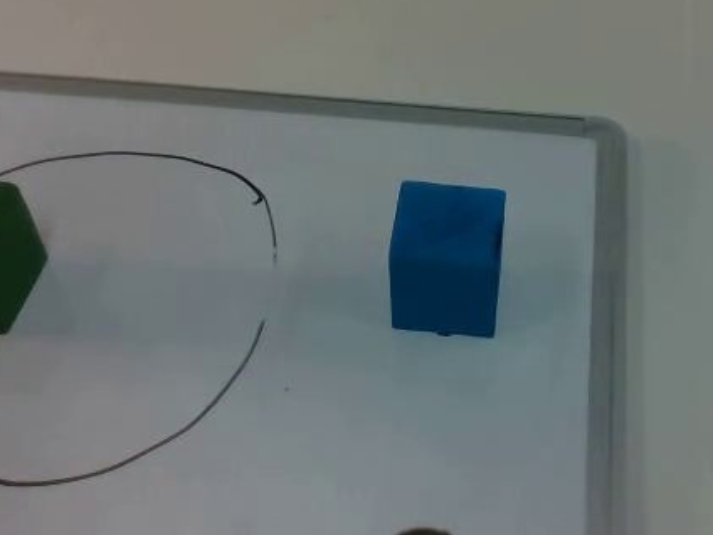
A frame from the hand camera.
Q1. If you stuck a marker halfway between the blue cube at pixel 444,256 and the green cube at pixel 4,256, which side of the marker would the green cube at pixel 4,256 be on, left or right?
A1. left

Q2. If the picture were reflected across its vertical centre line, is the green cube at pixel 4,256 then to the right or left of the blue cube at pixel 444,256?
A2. right

